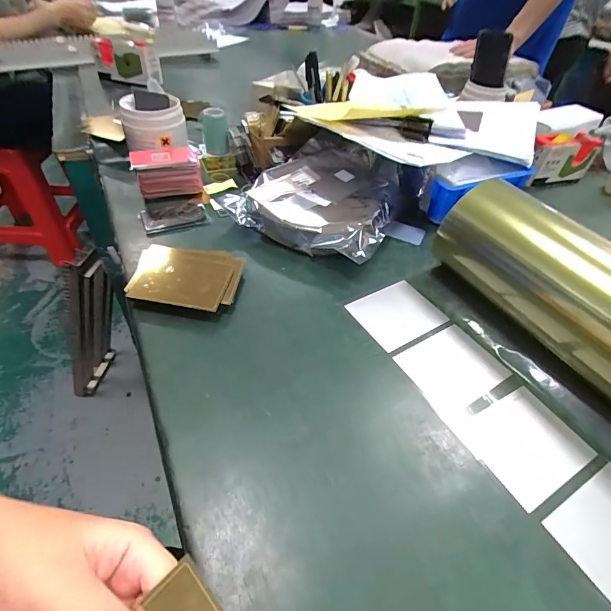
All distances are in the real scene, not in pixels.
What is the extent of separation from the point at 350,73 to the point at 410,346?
491 millimetres

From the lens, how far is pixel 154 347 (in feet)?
1.198

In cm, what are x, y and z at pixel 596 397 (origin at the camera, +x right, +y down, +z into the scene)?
(29.3, 9.3, 36.4)

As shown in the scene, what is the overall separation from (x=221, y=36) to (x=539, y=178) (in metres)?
1.146

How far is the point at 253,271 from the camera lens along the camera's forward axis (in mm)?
462

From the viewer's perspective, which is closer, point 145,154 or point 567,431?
point 567,431

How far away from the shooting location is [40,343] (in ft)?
4.172

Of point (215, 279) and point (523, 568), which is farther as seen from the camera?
point (215, 279)

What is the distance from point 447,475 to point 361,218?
31.7 cm

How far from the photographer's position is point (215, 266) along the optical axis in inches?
16.88

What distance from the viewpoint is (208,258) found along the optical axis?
439mm

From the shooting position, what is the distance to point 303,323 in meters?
0.398

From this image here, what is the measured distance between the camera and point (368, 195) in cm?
54.0

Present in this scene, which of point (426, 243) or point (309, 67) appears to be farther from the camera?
point (309, 67)

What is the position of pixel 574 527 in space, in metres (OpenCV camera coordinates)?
(0.209, 0.172, 0.280)

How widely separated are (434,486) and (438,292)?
0.246 metres

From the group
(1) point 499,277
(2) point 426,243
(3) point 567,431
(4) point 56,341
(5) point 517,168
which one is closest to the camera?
(3) point 567,431

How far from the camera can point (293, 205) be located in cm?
49.9

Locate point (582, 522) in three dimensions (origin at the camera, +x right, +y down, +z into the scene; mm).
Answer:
(217, 170, 283)

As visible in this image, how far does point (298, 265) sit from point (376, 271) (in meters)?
0.102

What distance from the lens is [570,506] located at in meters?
0.291

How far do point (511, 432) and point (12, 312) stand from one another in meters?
1.628

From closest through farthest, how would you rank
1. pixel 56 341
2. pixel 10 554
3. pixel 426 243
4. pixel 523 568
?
pixel 10 554 → pixel 523 568 → pixel 426 243 → pixel 56 341
